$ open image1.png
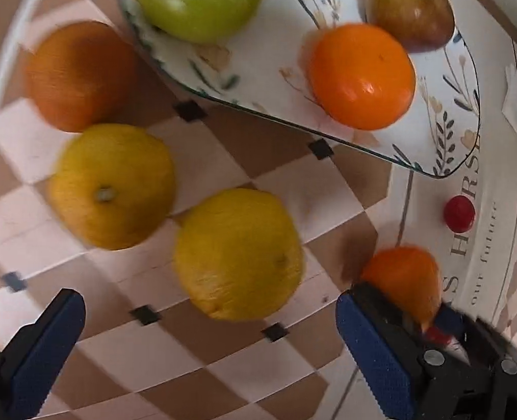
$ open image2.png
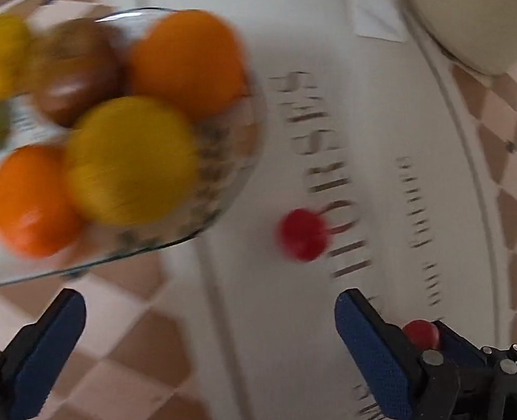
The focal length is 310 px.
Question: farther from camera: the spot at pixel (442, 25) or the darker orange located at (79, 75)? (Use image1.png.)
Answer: Farther: the spot at pixel (442, 25)

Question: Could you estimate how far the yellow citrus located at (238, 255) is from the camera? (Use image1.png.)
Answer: The depth is 4.8 inches.

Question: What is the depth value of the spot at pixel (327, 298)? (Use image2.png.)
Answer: The spot at pixel (327, 298) sits about 7.4 inches away.

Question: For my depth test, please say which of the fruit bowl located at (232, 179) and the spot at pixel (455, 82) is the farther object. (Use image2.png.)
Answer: The spot at pixel (455, 82) is deeper.

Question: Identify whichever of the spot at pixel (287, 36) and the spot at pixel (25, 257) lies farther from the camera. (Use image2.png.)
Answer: That's the spot at pixel (287, 36).

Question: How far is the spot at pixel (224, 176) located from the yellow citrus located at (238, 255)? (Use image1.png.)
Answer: About 2.5 inches, straight-line.

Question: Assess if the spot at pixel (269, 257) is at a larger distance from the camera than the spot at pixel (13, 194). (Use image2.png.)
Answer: yep

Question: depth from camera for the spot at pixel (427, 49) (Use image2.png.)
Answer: About 8.9 inches.

